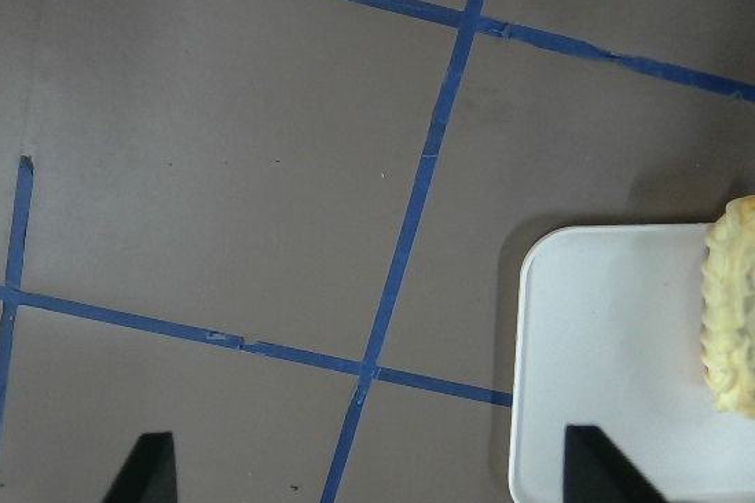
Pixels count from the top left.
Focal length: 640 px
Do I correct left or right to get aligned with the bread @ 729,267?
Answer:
right
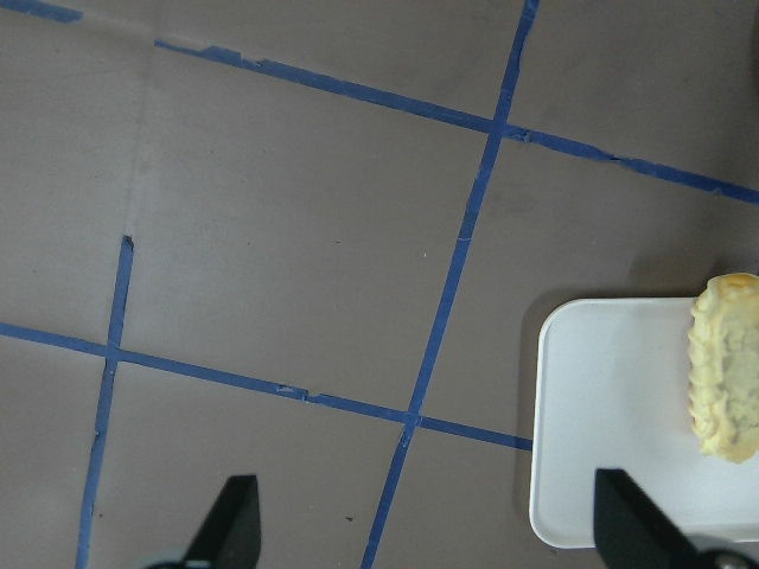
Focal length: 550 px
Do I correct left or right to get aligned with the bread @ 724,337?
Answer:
right
